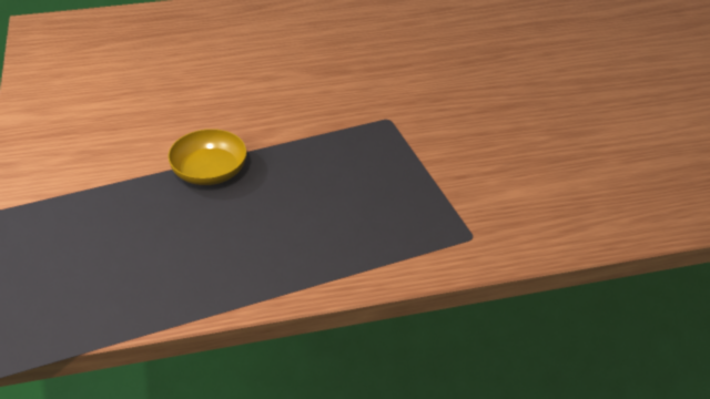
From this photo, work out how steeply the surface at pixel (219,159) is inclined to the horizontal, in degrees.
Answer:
0°
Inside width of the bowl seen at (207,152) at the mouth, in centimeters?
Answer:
8.8 cm
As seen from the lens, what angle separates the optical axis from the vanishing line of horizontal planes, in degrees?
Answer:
43°
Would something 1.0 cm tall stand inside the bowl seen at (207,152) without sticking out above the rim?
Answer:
yes
